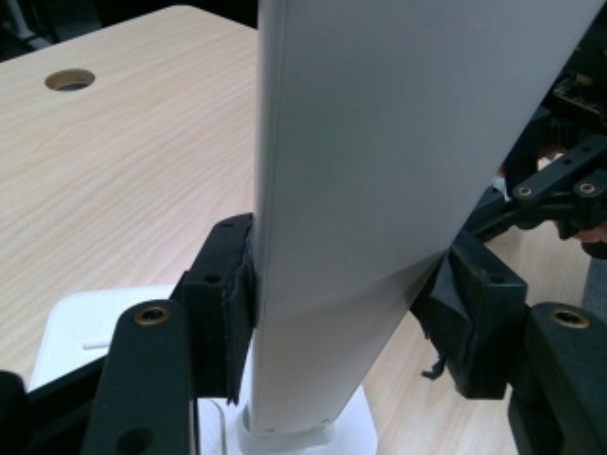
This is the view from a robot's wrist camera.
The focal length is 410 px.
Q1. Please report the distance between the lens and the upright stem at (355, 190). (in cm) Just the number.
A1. 6.8

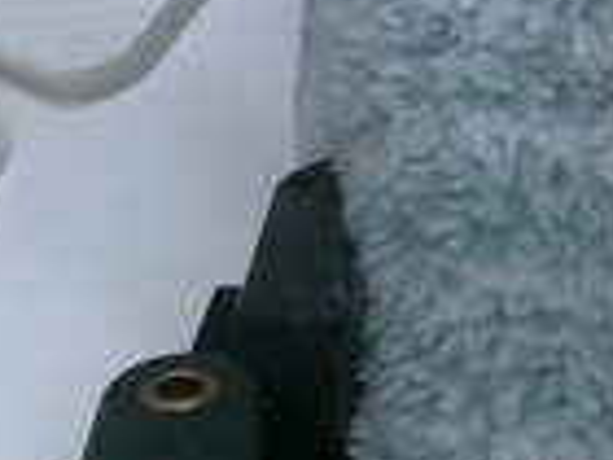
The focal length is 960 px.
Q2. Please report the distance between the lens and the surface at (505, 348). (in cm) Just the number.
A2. 6.7

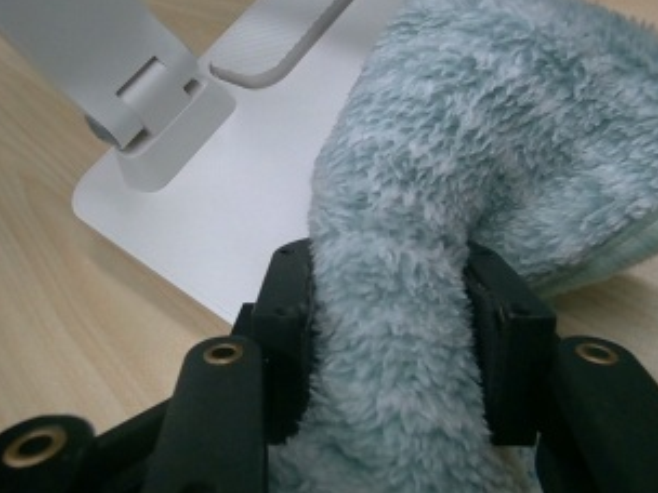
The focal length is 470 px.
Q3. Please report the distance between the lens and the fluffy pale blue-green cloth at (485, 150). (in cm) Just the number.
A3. 8.5

